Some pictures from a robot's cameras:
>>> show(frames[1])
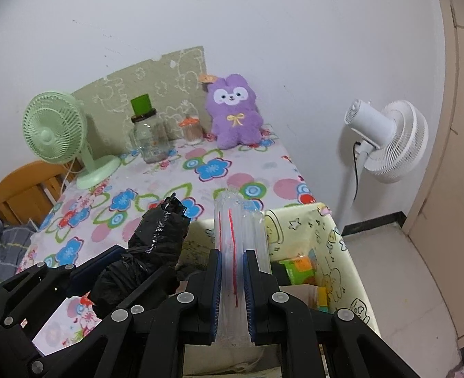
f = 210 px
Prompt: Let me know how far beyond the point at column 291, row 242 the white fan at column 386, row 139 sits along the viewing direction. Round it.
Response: 11 in

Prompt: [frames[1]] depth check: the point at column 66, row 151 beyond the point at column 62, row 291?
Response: Yes

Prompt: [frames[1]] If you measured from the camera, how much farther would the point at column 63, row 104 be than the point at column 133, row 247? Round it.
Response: 9 in

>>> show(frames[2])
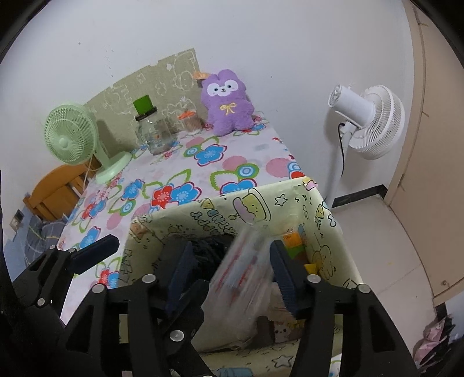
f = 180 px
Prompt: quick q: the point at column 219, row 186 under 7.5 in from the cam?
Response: No

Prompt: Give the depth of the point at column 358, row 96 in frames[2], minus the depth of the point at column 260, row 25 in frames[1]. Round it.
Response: -3 in

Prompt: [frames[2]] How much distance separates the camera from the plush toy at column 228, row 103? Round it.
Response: 17 in

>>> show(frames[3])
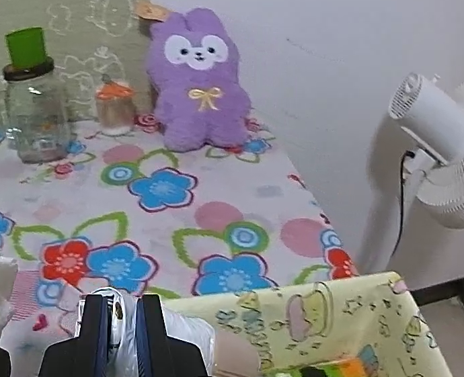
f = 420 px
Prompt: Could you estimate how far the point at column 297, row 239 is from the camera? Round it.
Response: 17 in

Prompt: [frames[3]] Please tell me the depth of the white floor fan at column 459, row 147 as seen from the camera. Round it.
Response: 25 in

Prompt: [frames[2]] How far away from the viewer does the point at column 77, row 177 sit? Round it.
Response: 25 in

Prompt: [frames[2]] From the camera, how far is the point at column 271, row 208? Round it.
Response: 7 in

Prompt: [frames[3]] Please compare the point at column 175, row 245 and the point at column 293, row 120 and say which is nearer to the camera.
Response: The point at column 175, row 245

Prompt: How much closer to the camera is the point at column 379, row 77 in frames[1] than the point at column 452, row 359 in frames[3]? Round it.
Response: 22 in

